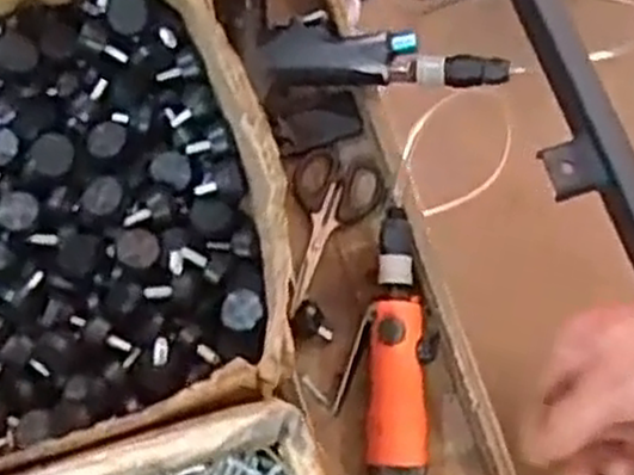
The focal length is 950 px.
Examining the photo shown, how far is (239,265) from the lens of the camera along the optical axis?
0.611 m

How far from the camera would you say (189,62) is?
25.30 inches

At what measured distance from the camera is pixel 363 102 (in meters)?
0.745

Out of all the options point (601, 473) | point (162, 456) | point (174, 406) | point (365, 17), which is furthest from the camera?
point (365, 17)

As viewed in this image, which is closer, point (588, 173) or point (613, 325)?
point (588, 173)

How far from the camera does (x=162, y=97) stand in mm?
653

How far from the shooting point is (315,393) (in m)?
0.701

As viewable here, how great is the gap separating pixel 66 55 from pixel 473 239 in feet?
2.203

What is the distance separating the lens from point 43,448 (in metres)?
0.517

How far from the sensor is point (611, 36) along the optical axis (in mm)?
1830

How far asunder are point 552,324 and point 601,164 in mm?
772

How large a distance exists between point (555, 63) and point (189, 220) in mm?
257

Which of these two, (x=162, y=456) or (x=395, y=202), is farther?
(x=395, y=202)

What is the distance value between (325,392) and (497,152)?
58.5 centimetres

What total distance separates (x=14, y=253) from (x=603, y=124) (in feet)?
1.237

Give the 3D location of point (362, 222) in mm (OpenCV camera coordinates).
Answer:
(35, -12, 731)

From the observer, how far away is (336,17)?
0.763 meters

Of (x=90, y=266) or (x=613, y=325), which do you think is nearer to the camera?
(x=613, y=325)

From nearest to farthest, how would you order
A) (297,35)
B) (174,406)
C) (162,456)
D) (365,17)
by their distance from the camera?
(162,456)
(174,406)
(297,35)
(365,17)

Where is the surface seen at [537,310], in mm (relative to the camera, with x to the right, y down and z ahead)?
(284, 94, 1221)

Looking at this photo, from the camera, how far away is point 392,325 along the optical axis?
668 mm

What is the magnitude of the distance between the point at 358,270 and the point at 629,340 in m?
0.244

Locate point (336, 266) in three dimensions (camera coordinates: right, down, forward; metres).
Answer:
(0.015, 0.023, 0.738)
